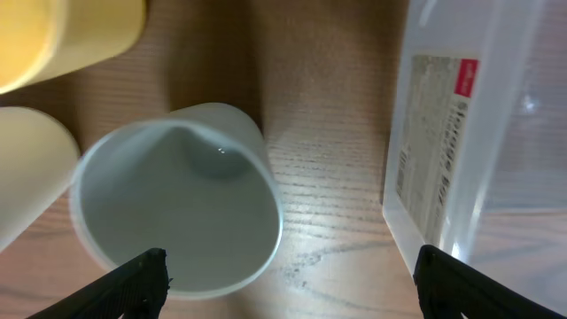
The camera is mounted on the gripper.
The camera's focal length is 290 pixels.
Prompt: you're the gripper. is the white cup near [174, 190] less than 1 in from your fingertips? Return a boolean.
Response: false

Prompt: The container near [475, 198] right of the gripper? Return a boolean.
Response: true

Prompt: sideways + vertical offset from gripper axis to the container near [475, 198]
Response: right by 5.4 in and down by 1.8 in

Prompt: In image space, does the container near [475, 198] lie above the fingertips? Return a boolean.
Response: true

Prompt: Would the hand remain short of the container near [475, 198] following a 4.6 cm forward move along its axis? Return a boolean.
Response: true

